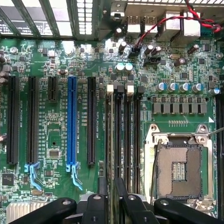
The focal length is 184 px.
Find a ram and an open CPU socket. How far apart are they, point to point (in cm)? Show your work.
Ram: at (110, 139), depth ≈ 19.7 cm
Open CPU socket: at (179, 170), depth ≈ 20.0 cm
Offset across the image ≈ 8.4 cm
Depth offset = 20.0 - 19.7 = 0.3 cm
Straight-line distance = sqrt(offset across the image^2 + depth offset^2) = sqrt(8.4^2 + 0.3^2) = 8.4 cm
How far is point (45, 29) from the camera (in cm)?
18.3
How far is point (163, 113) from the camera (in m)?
0.200
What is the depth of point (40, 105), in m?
0.197
